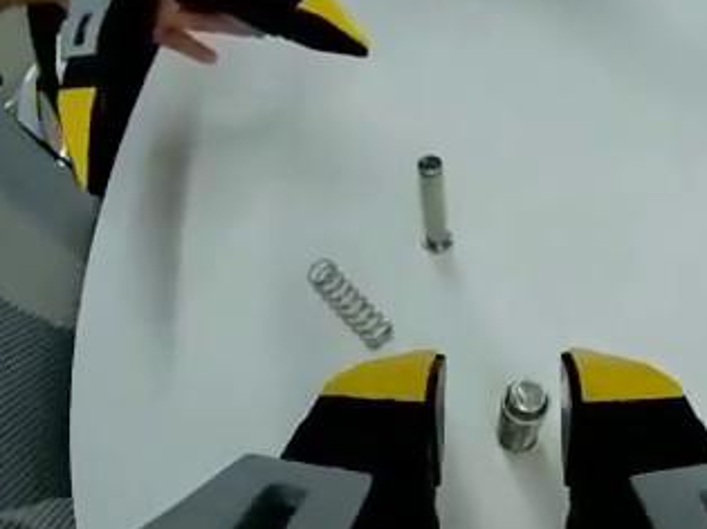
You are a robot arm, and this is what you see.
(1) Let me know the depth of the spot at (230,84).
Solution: 15.4 inches.
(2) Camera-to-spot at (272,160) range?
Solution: 12.5 inches.
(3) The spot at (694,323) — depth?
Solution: 7.4 inches.
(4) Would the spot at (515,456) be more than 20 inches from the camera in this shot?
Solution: No.
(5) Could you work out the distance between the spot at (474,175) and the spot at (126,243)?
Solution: 9.2 inches.
